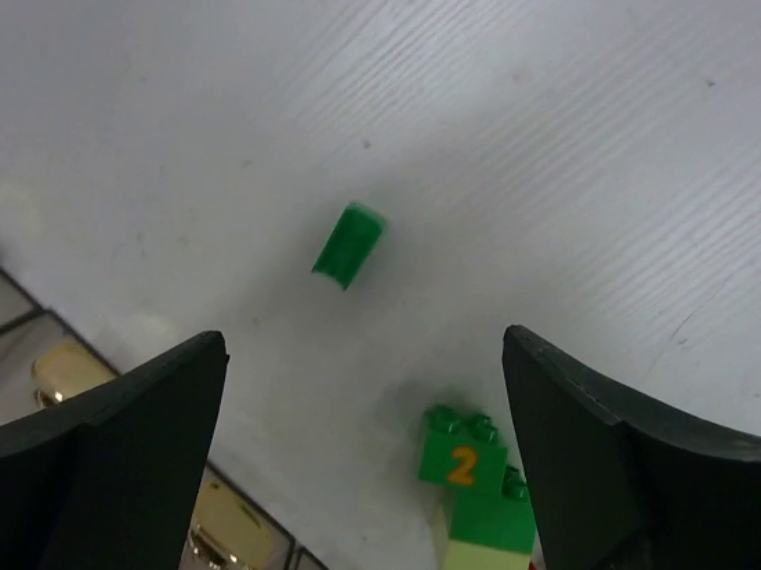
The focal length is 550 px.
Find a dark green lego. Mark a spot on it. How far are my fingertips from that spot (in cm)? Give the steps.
Where the fingertips would meet: at (363, 339), depth ≈ 14.9 cm
Dark green lego: at (464, 451), depth ≈ 20.7 cm
Forward = object depth - fingertip depth = 20.7 - 14.9 = 5.8 cm
Right of the fingertips ≈ 3.6 cm
Down from the fingertips ≈ 5.0 cm
Distance = √(forward² + right² + down²) = √(5.8² + 3.6² + 5.0²) = 8.5 cm
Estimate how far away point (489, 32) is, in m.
0.20
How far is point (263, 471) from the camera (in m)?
0.25
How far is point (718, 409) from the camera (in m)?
0.23
